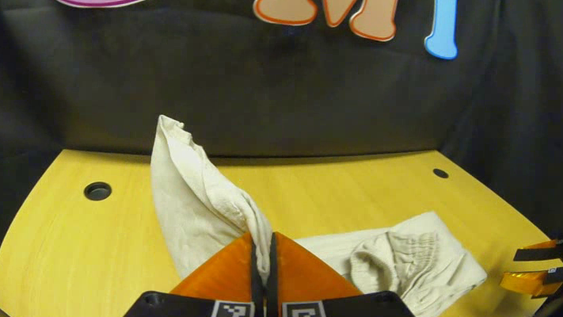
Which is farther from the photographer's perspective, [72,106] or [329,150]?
[329,150]

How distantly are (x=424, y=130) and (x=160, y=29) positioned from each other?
0.683 metres

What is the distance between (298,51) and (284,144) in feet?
0.730

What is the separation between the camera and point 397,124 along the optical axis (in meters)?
0.576

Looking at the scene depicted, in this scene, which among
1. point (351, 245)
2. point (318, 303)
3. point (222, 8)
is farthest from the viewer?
point (351, 245)

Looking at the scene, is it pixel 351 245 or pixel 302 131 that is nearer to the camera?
pixel 351 245

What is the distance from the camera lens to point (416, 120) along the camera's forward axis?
0.590 m

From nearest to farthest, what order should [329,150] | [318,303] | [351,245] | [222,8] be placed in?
1. [318,303]
2. [222,8]
3. [351,245]
4. [329,150]

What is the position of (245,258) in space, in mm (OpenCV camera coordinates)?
(-17, 55, 113)

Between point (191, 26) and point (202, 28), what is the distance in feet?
0.057

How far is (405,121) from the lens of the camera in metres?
0.581

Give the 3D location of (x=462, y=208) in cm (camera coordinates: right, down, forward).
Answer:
(43.2, 15.5, 48.9)

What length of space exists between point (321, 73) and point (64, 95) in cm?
47.0

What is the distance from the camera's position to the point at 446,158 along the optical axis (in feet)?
2.355

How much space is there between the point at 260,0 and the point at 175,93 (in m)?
0.218

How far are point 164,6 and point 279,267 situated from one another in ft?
1.205

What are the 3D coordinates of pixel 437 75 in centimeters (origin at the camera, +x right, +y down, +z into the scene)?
(39.5, -21.7, 51.5)

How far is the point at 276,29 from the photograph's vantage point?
0.343 meters

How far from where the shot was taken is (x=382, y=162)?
2.059 feet

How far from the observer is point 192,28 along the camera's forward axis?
11.92 inches

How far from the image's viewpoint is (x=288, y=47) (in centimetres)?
37.2

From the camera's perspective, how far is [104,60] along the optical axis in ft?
0.958

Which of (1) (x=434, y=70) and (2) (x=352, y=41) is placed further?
(1) (x=434, y=70)
